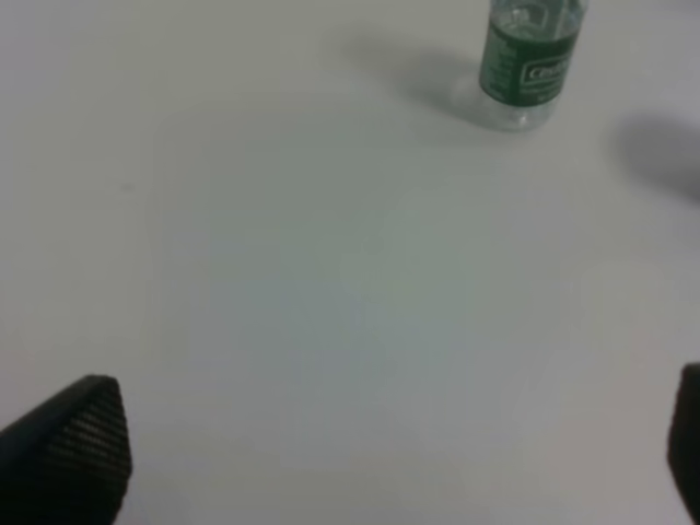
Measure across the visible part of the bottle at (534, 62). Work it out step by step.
True size ≈ 5.4 cm
Endpoints: (484, 55), (567, 68)
Size in pixels = √((567 − 484)² + (68 − 55)²) = 84 px
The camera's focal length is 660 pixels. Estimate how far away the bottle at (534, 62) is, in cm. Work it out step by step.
Depth = focal length × true size / size in pixels = 660 × 5.4 / 84 = 42.4 cm
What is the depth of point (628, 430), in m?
0.338
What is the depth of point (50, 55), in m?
0.529
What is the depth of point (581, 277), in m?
0.398
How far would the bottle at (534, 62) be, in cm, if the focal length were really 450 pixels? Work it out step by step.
Depth = focal length × true size / size in pixels = 450 × 5.4 / 84 = 28.9 cm
